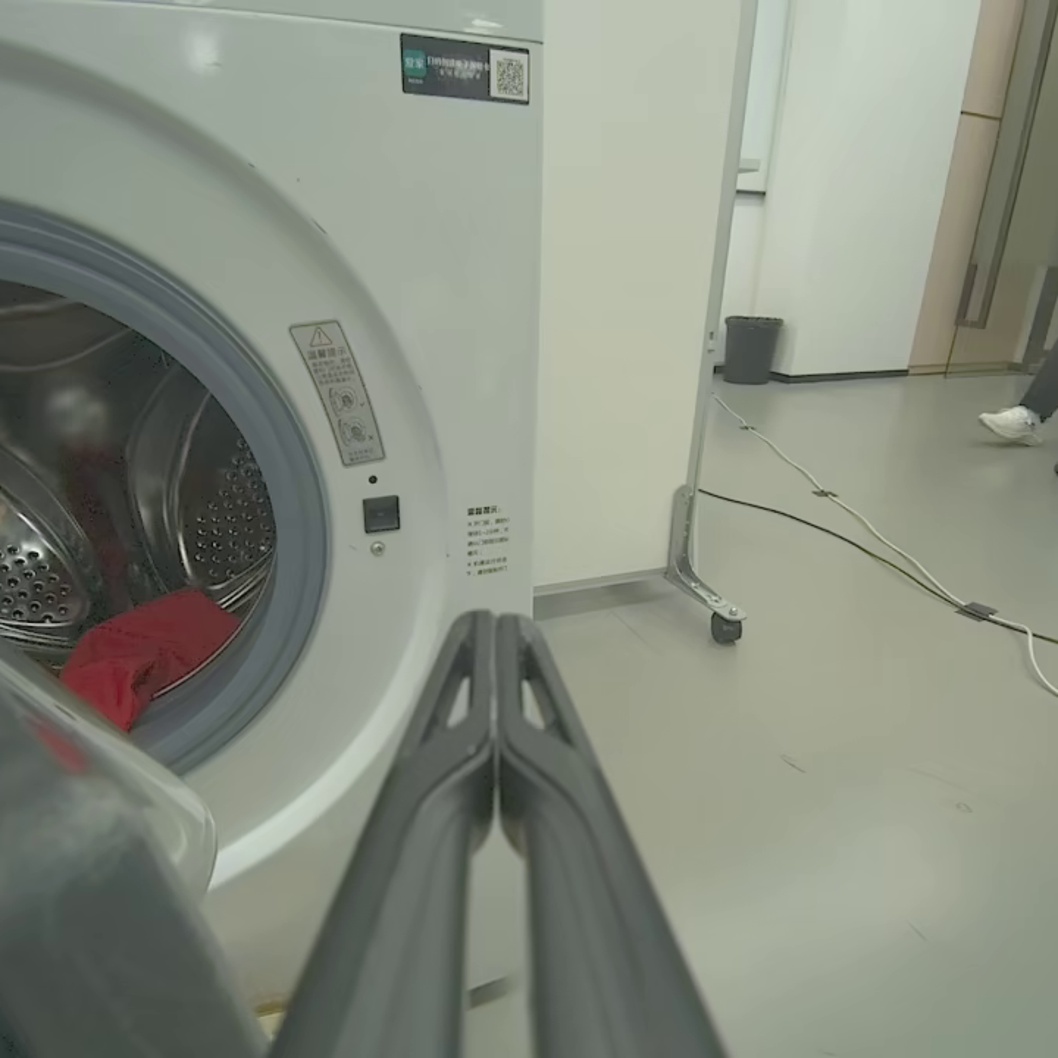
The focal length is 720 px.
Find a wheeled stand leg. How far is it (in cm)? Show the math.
Pixel: (725, 614)
Edges: (671, 514), (725, 642)
Apparent span = sqrt((725 - 671)^2 + (642 - 514)^2) = 139 px
Actual span ≈ 24.5 cm
Distance = focal length * actual span / apparent span = 720 * 24.5 / 139 = 126.9 cm
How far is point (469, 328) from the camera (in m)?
0.379
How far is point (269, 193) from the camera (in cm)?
32.1
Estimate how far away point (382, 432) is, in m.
0.402
